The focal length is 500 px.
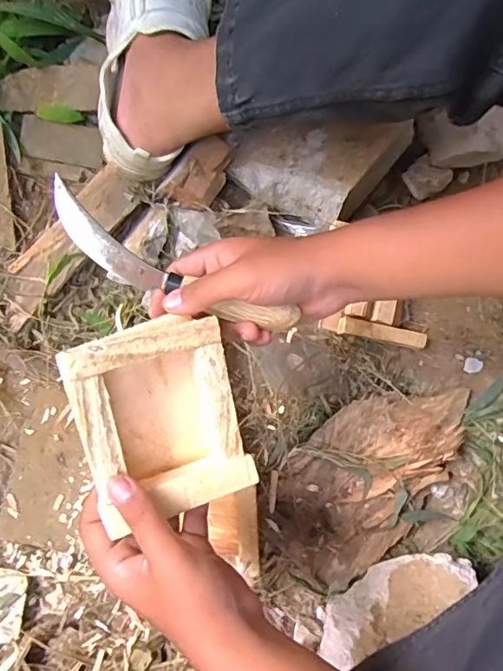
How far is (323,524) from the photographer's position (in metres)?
0.521

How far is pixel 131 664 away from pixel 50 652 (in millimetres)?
83

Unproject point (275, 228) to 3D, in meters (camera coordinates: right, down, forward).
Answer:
(0.028, -0.125, 0.584)

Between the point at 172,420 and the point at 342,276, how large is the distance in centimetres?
16.6

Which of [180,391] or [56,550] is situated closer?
[180,391]

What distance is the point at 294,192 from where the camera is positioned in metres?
0.563

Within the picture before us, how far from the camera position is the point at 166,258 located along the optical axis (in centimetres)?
59.6

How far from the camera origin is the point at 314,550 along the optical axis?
51.0 centimetres

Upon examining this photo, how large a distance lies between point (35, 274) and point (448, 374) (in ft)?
1.647

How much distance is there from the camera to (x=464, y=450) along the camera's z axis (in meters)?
0.554

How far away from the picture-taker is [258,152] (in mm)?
560

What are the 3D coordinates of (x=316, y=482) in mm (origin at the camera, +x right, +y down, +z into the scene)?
(68, 156, 528)

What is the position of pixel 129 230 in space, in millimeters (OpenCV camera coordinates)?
(-150, -130, 614)

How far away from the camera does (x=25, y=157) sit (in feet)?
2.088

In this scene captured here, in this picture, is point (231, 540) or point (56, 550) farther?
point (56, 550)

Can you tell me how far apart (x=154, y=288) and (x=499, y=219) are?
24.2 cm

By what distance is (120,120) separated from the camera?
0.499 metres

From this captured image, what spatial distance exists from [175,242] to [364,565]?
0.417 meters

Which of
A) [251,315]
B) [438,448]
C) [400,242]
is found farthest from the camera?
[438,448]

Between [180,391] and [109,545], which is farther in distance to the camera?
[180,391]

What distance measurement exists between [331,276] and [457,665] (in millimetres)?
262

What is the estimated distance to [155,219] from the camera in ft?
1.931

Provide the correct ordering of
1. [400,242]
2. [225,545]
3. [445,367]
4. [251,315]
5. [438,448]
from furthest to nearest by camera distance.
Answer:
1. [445,367]
2. [438,448]
3. [225,545]
4. [251,315]
5. [400,242]
